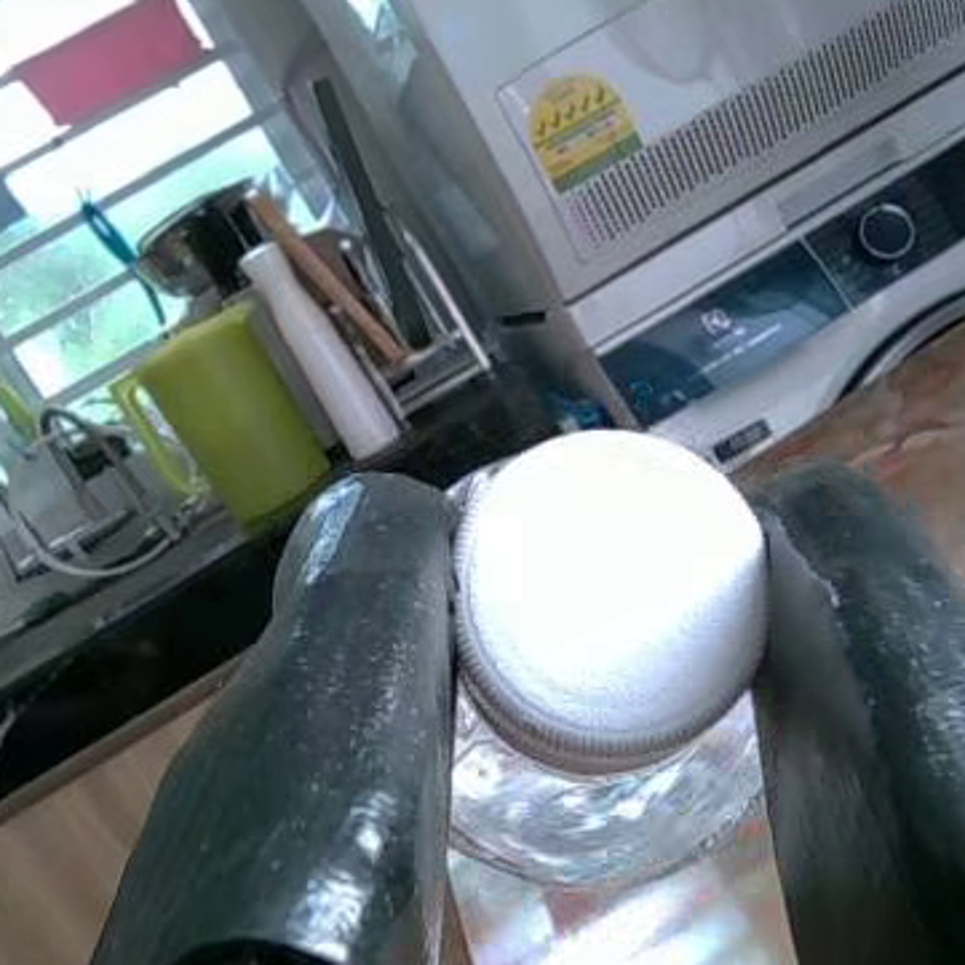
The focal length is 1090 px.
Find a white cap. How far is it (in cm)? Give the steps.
Position in the image: (608, 552)
Opposite edges: (610, 431), (610, 768)
Size in the image = 768 - 431 = 337 px
Real size ~ 2.9 cm
Depth = focal length * real size / size in the image = 1090 * 2.9 / 337 = 9.4 cm
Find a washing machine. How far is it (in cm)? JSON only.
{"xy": [602, 33], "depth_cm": 88.7}
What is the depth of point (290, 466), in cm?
108.6
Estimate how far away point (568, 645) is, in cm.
8.9
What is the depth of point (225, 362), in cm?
103.6
